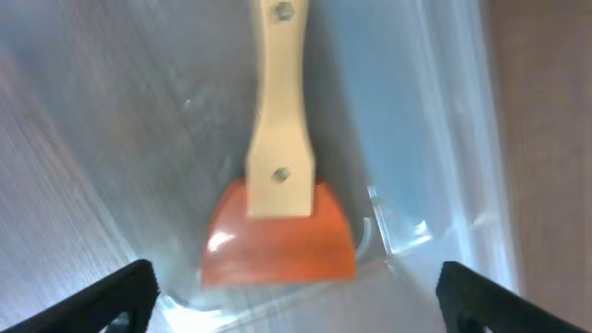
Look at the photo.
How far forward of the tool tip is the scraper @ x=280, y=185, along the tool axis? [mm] 81
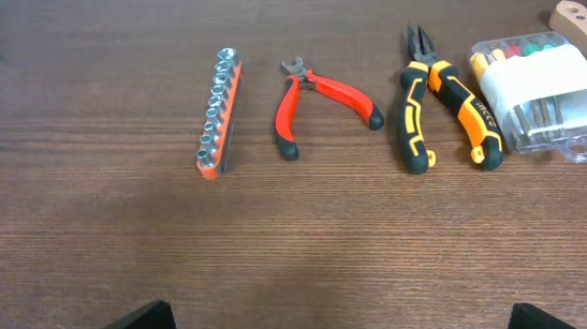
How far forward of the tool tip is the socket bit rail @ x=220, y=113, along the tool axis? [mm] 191
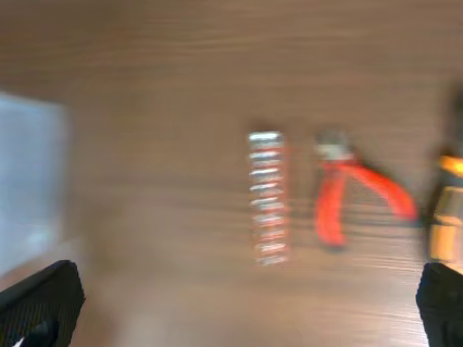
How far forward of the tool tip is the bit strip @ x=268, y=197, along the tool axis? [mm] 210
